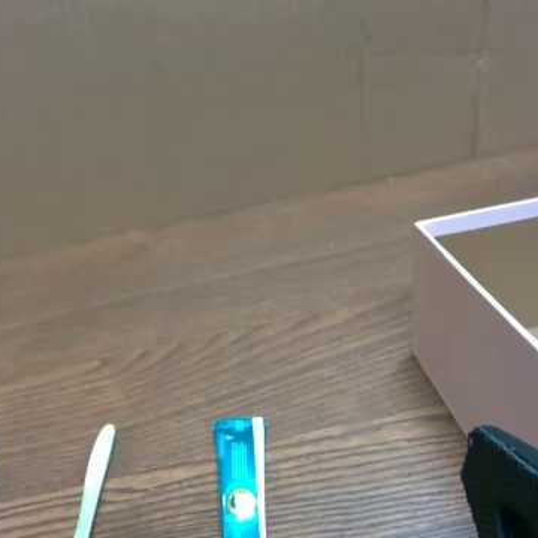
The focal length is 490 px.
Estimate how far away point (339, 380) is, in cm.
33.4
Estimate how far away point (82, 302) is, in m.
0.48
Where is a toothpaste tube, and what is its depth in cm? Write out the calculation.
Position in the image: (239, 432)
Opposite edges: (221, 477), (264, 477)
Size in pixels = 264 - 221 = 43 px
True size ≈ 2.4 cm
Distance = focal length · true size / size in pixels = 490 · 2.4 / 43 = 27.3 cm
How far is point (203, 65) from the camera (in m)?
0.52
